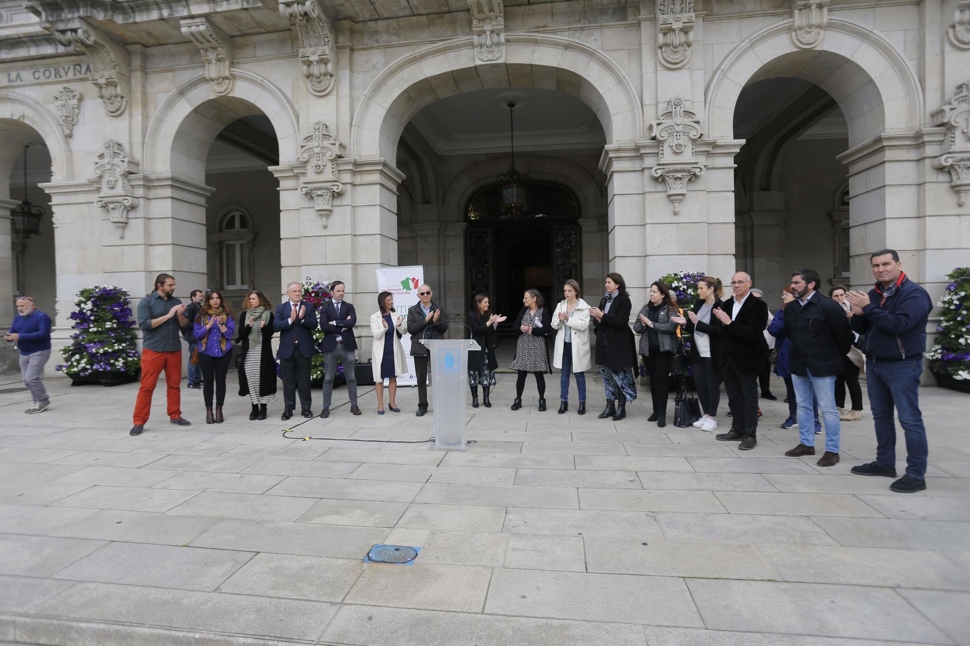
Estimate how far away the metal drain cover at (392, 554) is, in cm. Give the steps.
Edges: (367, 552), (417, 556)
Real size ≈ 30.9 cm
Size in the image = √((417 − 367)² + (556 − 552)²) = 50 px
Focal length ≈ 530 px
Distance from the camera = focal length × real size / size in the image = 530 × 30.9 / 50 = 327.5 cm
